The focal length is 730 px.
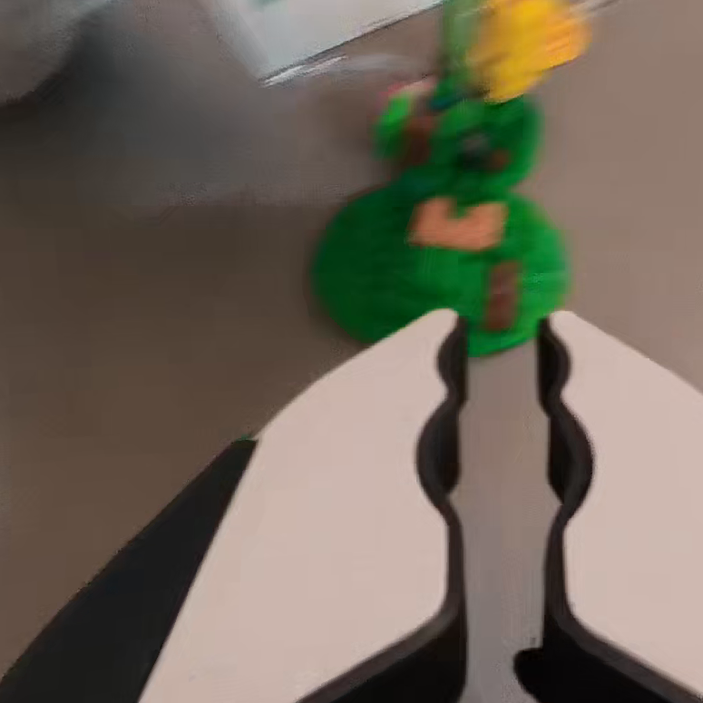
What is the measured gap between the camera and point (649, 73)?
25.8 centimetres

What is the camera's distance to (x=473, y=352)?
0.698ft

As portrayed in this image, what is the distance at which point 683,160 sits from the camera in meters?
0.235

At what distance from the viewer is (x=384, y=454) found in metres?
0.094

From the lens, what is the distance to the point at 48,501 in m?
0.224

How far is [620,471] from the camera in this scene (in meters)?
0.085

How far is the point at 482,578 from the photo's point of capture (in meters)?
0.184

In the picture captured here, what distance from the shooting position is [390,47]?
29.0 centimetres
